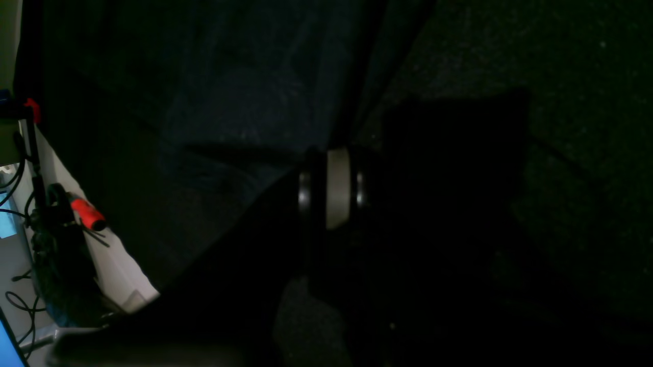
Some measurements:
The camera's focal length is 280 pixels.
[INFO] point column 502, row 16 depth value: 10 cm
